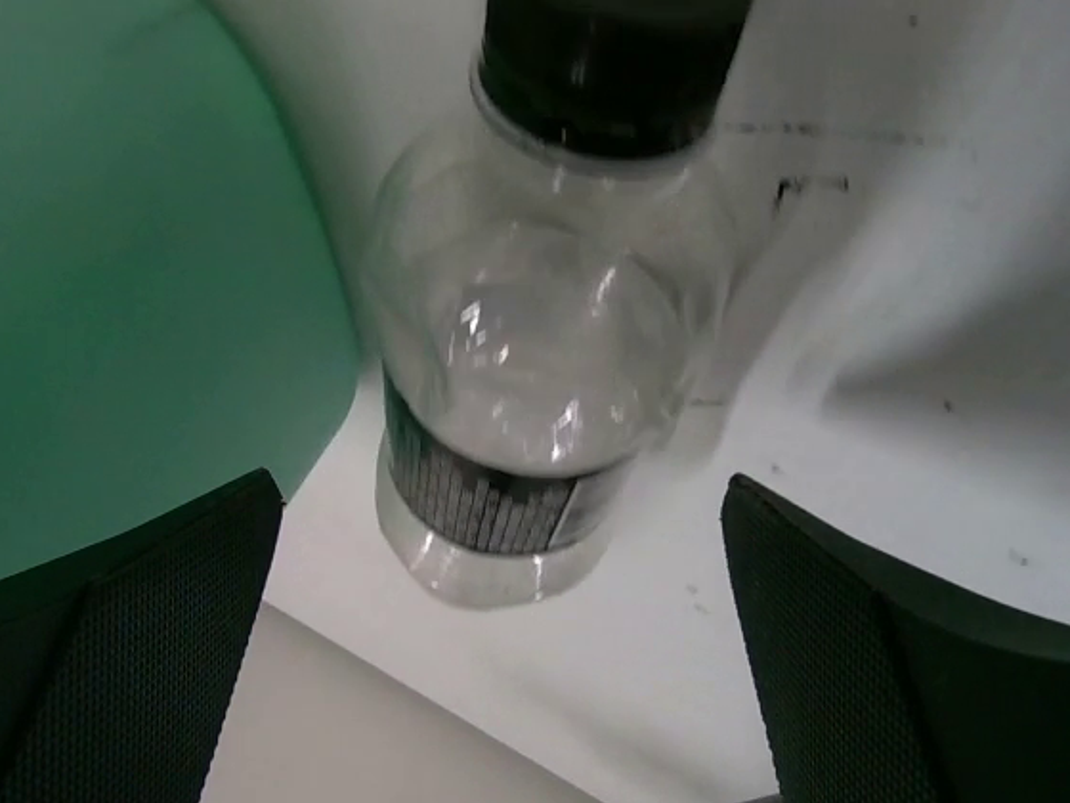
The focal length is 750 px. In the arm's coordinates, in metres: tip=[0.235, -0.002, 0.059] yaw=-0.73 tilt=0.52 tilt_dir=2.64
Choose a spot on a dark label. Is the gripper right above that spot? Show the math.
Dark label: pixel (486, 509)
Spot straight below the gripper: (499, 484)
Gap right in the picture ≈ 0.003 m
Gap up in the picture ≈ 0.009 m, ignoring height (the point only appears below the landing spot because of the viewpoint)
Picture right, in the arm's axes = (cos(yaw), sin(yaw)) = (cos(-0.73), sin(-0.73)) = (0.745, -0.667)
Picture up, in the arm's axes = (-sin(yaw), cos(yaw)) = (0.667, 0.745)
Move = gap right × picture right + gap up × picture up = 0.003 × (0.745, -0.667) + 0.009 × (0.667, 0.745) = (0.008, 0.005) m
Target = tip + move = (0.235, -0.002) + (0.008, 0.005) = (0.243, 0.003) m
Distance to move = √(0.008² + 0.005²) = 0.009 m
Lined up (within 0.02 m)? 0.009 < 0.02, so yes
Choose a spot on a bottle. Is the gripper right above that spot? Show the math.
Bottle: pixel (555, 241)
Spot straight below the gripper: (499, 484)
Gap right in the picture ≈ 0.007 m
Gap up in the picture ≈ 0.067 m
Picture right, in the arm's axes = (cos(yaw), sin(yaw)) = (cos(-0.73), sin(-0.73)) = (0.745, -0.667)
Picture up, in the arm's axes = (-sin(yaw), cos(yaw)) = (0.667, 0.745)
Move = gap right × picture right + gap up × picture up = 0.007 × (0.745, -0.667) + 0.067 × (0.667, 0.745) = (0.050, 0.045) m
Target = tip + move = (0.235, -0.002) + (0.050, 0.045) = (0.285, 0.043) m
Distance to move = √(0.050² + 0.045²) = 0.067 m
Lined up (within 0.02 m)? 0.067 ≥ 0.02, so no
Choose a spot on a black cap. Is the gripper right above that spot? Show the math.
Black cap: pixel (614, 27)
Spot straight below the gripper: (499, 484)
Gap right in the picture ≈ 0.010 m
Gap up in the picture ≈ 0.094 m
Picture right, in the arm's axes = (cos(yaw), sin(yaw)) = (cos(-0.73), sin(-0.73)) = (0.745, -0.667)
Picture up, in the arm's axes = (-sin(yaw), cos(yaw)) = (0.667, 0.745)
Move = gap right × picture right + gap up × picture up = 0.010 × (0.745, -0.667) + 0.094 × (0.667, 0.745) = (0.070, 0.063) m
Target = tip + move = (0.235, -0.002) + (0.070, 0.063) = (0.305, 0.061) m
Distance to move = √(0.070² + 0.063²) = 0.094 m
Lined up (within 0.02 m)? 0.094 ≥ 0.02, so no
